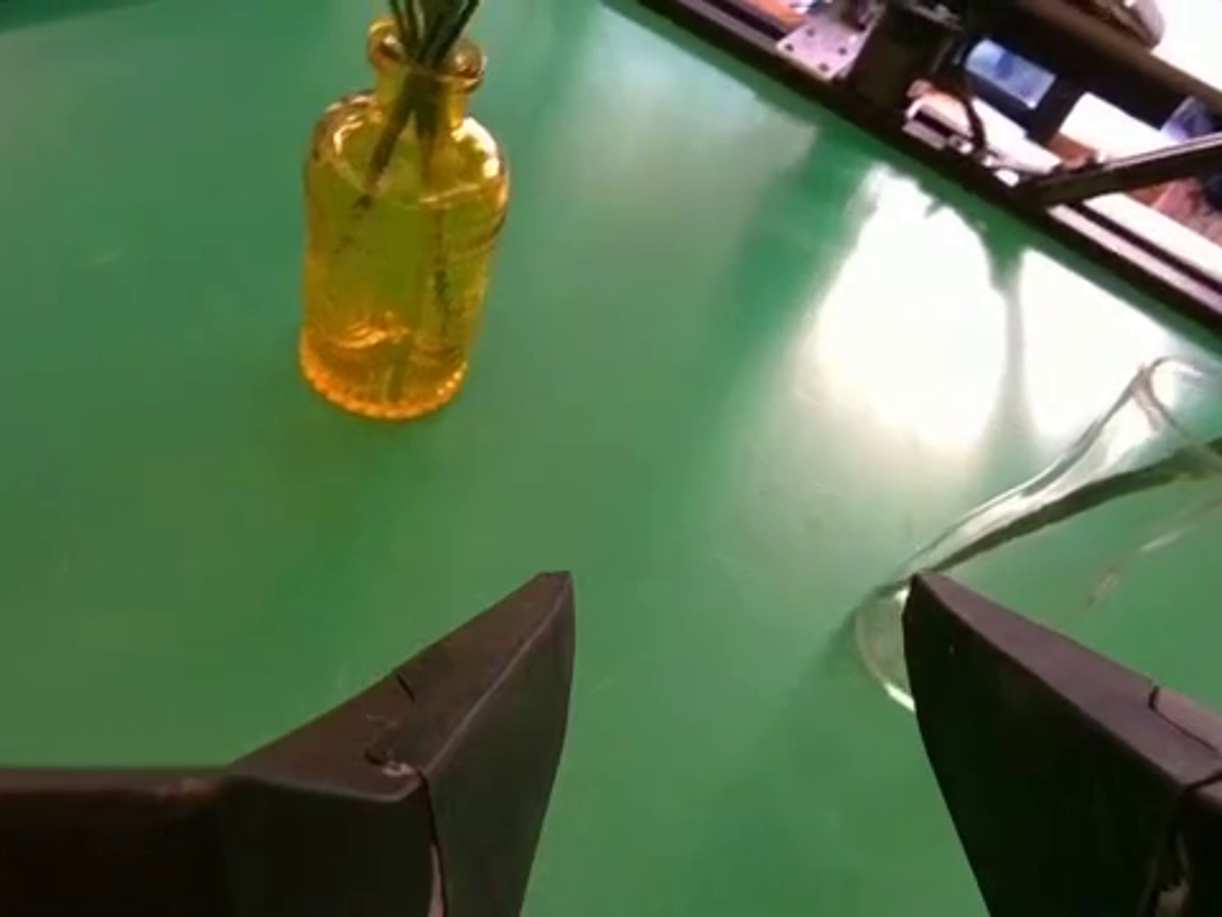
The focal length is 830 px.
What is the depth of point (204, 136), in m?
0.391
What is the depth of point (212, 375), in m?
0.313
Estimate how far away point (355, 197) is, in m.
0.259
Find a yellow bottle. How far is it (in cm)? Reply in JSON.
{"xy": [408, 166], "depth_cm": 25.7}
